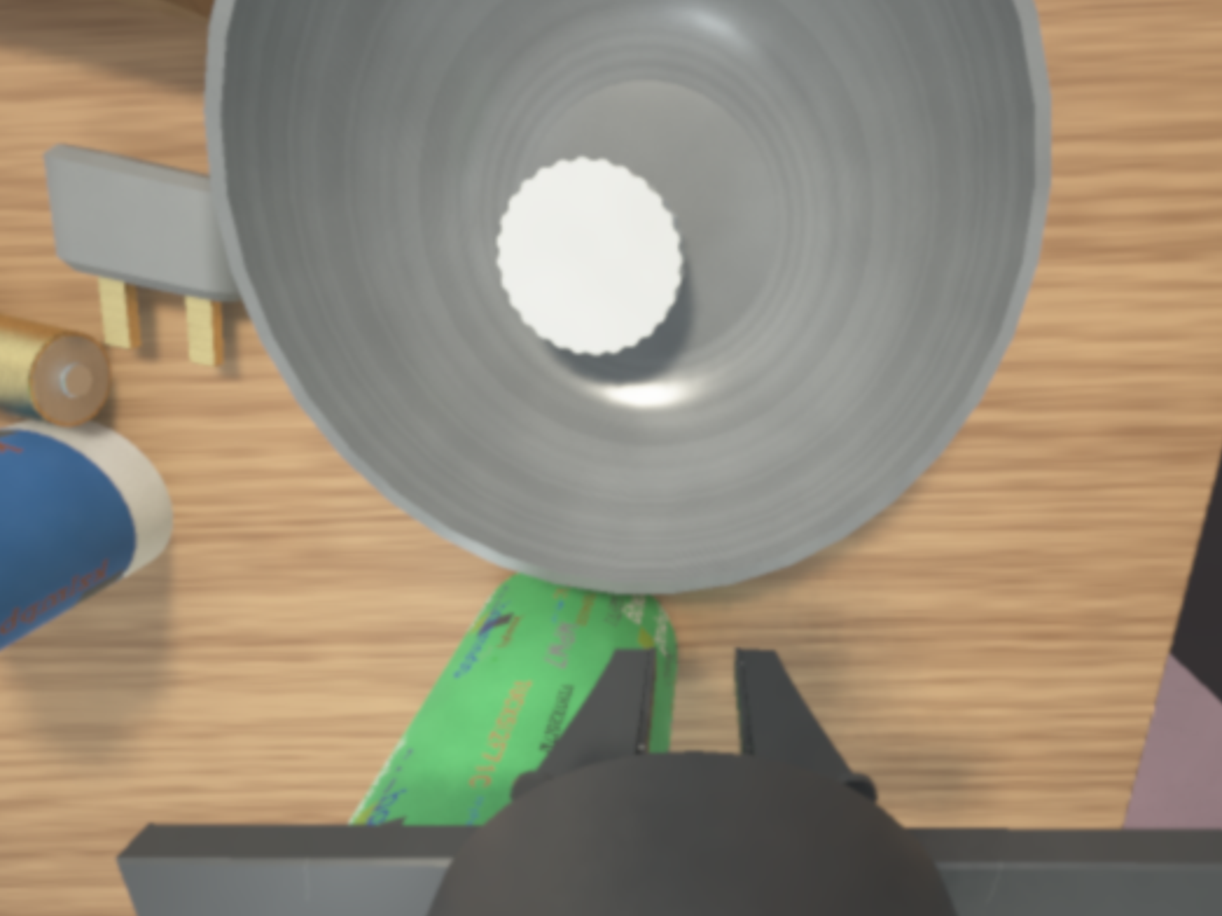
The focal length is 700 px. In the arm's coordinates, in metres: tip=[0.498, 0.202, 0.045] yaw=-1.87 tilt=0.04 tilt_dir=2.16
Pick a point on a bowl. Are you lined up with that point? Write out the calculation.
Bowl: pixel (781, 181)
Going straight down, the gripper lands at: (699, 586)
Error right in the image ~ 0.018 m
Error up in the image ~ 0.089 m
Image right, in the arm's axes = (cos(yaw), sin(yaw)) = (cos(-1.87), sin(-1.87)) = (-0.295, -0.956)
Image up, in the arm's axes = (-sin(yaw), cos(yaw)) = (0.956, -0.295)
Move = error right * image right + error up * image up = 0.018 * (-0.295, -0.956) + 0.089 * (0.956, -0.295) = (0.080, -0.043) m
Goal = tip + move = (0.498, 0.202) + (0.080, -0.043) = (0.578, 0.159) m
Distance to move = sqrt(0.080**2 + (-0.043)**2) = 0.091 m
Lined up (within 0.02 m)? 0.091 >= 0.02, so no
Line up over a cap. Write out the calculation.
Cap: pixel (592, 255)
Going straight down, the gripper lands at: (699, 586)
Error right in the image ~ -0.026 m
Error up in the image ~ 0.073 m
Image right, in the arm's axes = (cos(yaw), sin(yaw)) = (cos(-1.87), sin(-1.87)) = (-0.295, -0.956)
Image up, in the arm's axes = (-sin(yaw), cos(yaw)) = (0.956, -0.295)
Move = error right * image right + error up * image up = -0.026 * (-0.295, -0.956) + 0.073 * (0.956, -0.295) = (0.077, 0.003) m
Goal = tip + move = (0.498, 0.202) + (0.077, 0.003) = (0.575, 0.205) m
Distance to move = sqrt(0.077**2 + 0.003**2) = 0.077 m
Lined up to begin with (within 0.02 m)? 0.077 >= 0.02, so no
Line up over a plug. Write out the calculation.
Plug: pixel (141, 239)
Going straight down, the gripper lands at: (699, 586)
Error right in the image ~ -0.137 m
Error up in the image ~ 0.075 m
Image right, in the arm's axes = (cos(yaw), sin(yaw)) = (cos(-1.87), sin(-1.87)) = (-0.295, -0.956)
Image up, in the arm's axes = (-sin(yaw), cos(yaw)) = (0.956, -0.295)
Move = error right * image right + error up * image up = -0.137 * (-0.295, -0.956) + 0.075 * (0.956, -0.295) = (0.112, 0.109) m
Goal = tip + move = (0.498, 0.202) + (0.112, 0.109) = (0.610, 0.311) m
Distance to move = sqrt(0.112**2 + 0.109**2) = 0.156 m
Lined up to begin with (within 0.02 m)? 0.156 >= 0.02, so no
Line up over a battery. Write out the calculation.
Battery: pixel (26, 368)
Going straight down, the gripper lands at: (699, 586)
Error right in the image ~ -0.170 m
Error up in the image ~ 0.045 m
Image right, in the arm's axes = (cos(yaw), sin(yaw)) = (cos(-1.87), sin(-1.87)) = (-0.295, -0.956)
Image up, in the arm's axes = (-sin(yaw), cos(yaw)) = (0.956, -0.295)
Move = error right * image right + error up * image up = -0.170 * (-0.295, -0.956) + 0.045 * (0.956, -0.295) = (0.093, 0.149) m
Goal = tip + move = (0.498, 0.202) + (0.093, 0.149) = (0.591, 0.351) m
Distance to move = sqrt(0.093**2 + 0.149**2) = 0.176 m
Lined up to begin with (within 0.02 m)? 0.176 >= 0.02, so no
